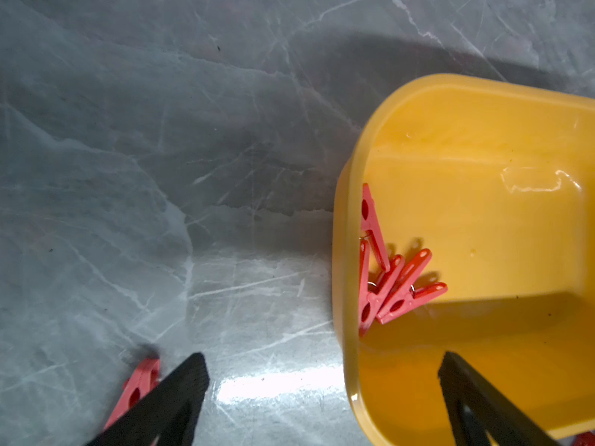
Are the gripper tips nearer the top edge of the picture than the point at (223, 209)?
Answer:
no
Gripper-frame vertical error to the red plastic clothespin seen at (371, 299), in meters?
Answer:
down 0.023m
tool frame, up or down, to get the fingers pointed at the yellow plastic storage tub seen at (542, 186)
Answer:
up
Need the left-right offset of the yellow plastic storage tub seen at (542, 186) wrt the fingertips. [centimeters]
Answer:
right 17.4cm
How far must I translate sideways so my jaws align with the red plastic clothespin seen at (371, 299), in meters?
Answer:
right 0.026m
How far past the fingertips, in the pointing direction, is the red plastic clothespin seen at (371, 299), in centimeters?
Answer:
5.7cm
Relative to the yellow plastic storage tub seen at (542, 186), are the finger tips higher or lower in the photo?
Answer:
lower
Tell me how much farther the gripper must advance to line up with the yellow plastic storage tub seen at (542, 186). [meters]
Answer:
0.131m
